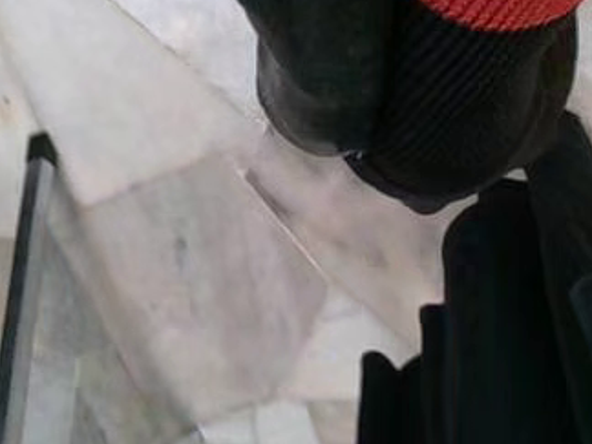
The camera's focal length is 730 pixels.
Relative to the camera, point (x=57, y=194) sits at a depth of 80.8 cm.
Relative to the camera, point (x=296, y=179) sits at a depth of 75.2 cm.
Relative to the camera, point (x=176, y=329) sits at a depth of 86.1 cm.
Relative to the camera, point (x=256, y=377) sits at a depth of 87.8 cm.
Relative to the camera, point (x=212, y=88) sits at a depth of 72.1 cm.
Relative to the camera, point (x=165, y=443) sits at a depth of 93.6 cm.
